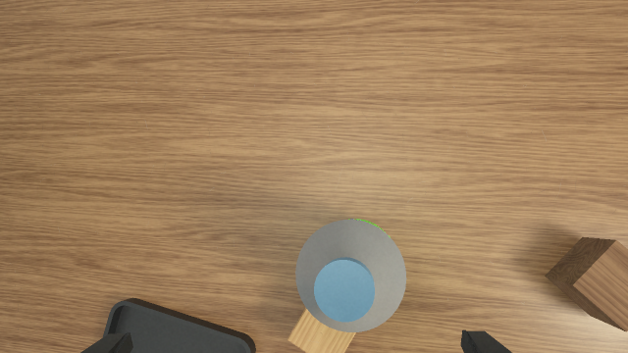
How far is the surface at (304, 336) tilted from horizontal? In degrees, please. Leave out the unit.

0

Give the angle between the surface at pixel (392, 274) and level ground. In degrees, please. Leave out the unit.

57

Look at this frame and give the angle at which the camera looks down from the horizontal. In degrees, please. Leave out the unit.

80

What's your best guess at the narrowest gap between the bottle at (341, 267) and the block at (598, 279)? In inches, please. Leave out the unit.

5

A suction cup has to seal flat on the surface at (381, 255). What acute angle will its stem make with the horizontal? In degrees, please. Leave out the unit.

33

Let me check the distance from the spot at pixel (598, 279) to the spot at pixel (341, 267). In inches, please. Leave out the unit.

9

